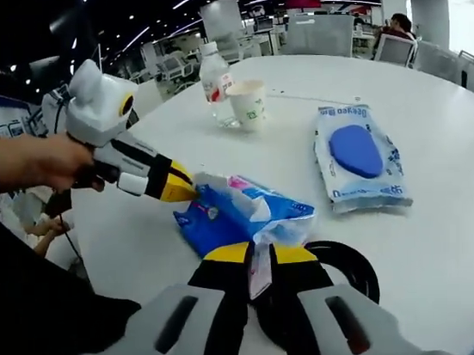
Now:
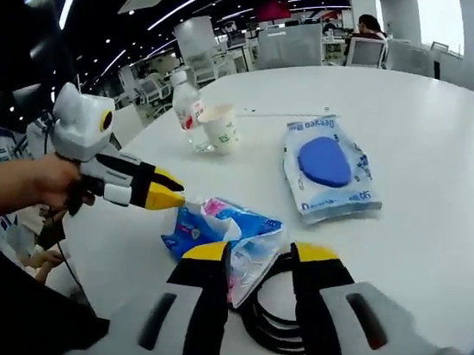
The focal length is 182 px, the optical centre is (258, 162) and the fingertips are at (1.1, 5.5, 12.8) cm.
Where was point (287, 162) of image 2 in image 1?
[318, 145]
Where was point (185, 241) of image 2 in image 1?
[199, 221]
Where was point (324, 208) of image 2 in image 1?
[356, 198]
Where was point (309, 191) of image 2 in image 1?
[340, 178]
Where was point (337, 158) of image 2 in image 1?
[369, 149]
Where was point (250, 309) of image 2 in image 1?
[266, 303]
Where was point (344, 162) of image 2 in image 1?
[376, 154]
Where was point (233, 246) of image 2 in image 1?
[261, 228]
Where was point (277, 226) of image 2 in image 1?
[308, 211]
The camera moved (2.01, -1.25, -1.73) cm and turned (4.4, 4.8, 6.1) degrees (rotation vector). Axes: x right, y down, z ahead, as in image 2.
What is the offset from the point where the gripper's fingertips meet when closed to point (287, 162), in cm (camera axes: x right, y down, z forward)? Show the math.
Same point in image 1: (318, 145)
Lens distortion: too large to triangulate
Depth ≈ 28.7 cm
Right of the camera = (x - centre x) · depth / focal length = (287 - 258) · 28.7 / 182 = 4.6 cm
Down from the camera = (y - centre y) · depth / focal length = (162 - 162) · 28.7 / 182 = 0.0 cm
From the fingertips = (right, down, depth) - fingertips = (4.6, 0.0, 28.7) - (1.1, 5.5, 12.8) = (3.5, -5.5, 15.9) cm
Between the fingers? no
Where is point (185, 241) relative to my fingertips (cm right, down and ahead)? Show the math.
Same point in image 1: (199, 221)
Lens distortion: too large to triangulate
Depth ≈ 20.3 cm
Right of the camera ≈ -9.3 cm
Down from the camera ≈ 10.2 cm
From the fingertips = (right, down, depth) - fingertips = (-9.3, 10.2, 20.3) - (1.1, 5.5, 12.8) = (-10.4, 4.7, 7.5) cm
Between the fingers? no
